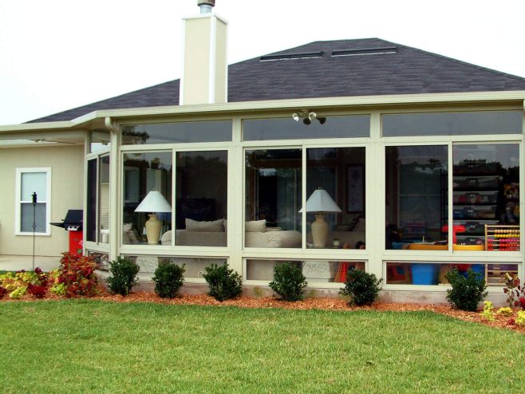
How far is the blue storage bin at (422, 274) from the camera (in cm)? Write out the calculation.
Endpoints: (410, 274), (437, 274)
Real size ≈ 35.0 cm
Size in pixels = 437 - 410 = 27 px
Focal length ≈ 610 px
Distance = focal length · real size / size in pixels = 610 · 35.0 / 27 = 790.7 cm
